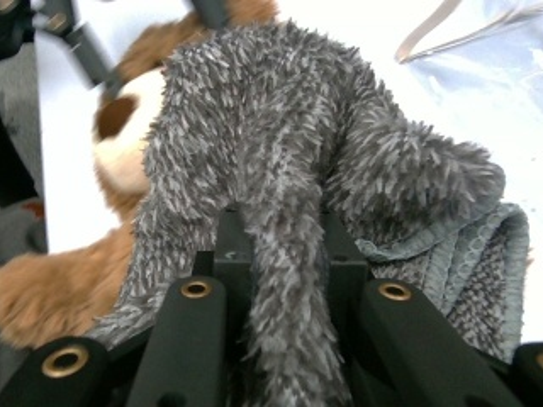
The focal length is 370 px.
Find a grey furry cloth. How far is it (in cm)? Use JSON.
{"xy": [284, 138], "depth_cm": 9.5}
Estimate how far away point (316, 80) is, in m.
0.109
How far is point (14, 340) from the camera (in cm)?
17.5
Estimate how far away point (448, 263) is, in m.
0.104
